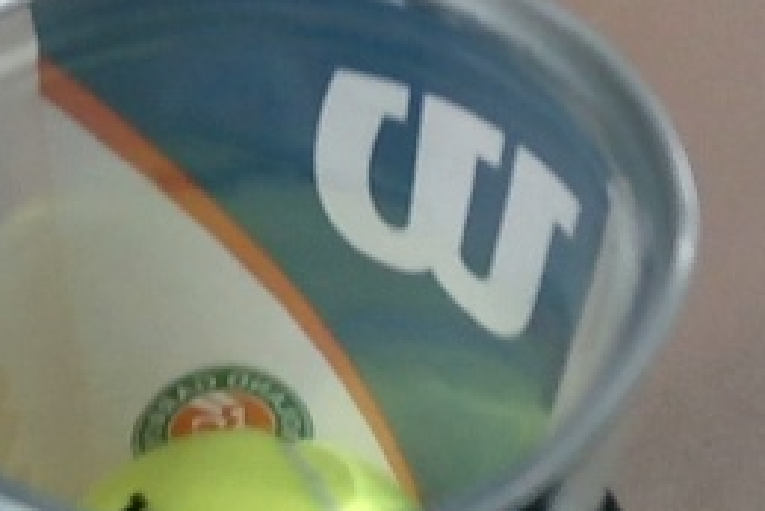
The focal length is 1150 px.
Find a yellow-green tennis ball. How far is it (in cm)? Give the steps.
Position in the image: (234, 488)
Edges: (98, 485), (397, 485)
Span in the image = 397 − 98 = 299 px
Real span ≈ 4.5 cm
Distance from the camera = focal length × real span / span in the image = 1150 × 4.5 / 299 = 17.3 cm
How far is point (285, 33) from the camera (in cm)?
14.7
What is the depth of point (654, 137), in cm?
12.1
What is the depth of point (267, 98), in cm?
15.2
